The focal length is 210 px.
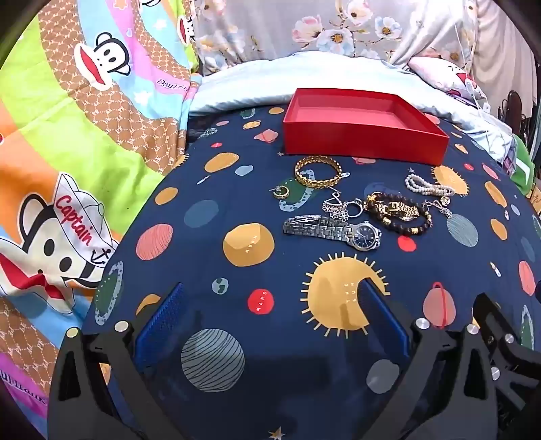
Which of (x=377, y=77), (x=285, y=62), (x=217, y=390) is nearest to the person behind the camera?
(x=217, y=390)

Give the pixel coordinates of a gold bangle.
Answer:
(318, 171)

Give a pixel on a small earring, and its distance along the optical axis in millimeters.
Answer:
(281,192), 227 millimeters

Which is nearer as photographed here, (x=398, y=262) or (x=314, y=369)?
(x=314, y=369)

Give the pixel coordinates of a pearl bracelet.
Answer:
(427, 186)

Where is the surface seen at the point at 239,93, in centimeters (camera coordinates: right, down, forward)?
(-7.9, -32.7, 46.2)

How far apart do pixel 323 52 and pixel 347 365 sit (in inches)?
52.44

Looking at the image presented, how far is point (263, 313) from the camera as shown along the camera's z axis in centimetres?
13.9

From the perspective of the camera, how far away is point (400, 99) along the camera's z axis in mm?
332

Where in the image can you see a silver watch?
[333,230]

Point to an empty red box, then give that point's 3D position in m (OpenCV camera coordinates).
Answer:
(365, 127), at (0.118, -0.116, 0.222)

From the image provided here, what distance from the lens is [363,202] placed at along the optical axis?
198 mm

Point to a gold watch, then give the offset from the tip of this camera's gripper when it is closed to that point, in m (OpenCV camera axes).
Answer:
[399, 211], offset (0.126, -0.043, 0.044)

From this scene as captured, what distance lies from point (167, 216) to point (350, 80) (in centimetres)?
65.1

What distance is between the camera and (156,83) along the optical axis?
45.5cm

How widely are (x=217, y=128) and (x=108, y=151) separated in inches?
9.24

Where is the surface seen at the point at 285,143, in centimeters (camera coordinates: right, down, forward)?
(2.0, -10.3, 26.5)

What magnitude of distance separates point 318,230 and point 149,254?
170 millimetres

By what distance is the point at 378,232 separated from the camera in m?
0.16

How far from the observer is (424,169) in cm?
22.8

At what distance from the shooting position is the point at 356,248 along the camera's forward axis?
0.17 metres

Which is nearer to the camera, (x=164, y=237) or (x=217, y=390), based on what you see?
(x=217, y=390)

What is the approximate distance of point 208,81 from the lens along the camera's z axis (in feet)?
2.39
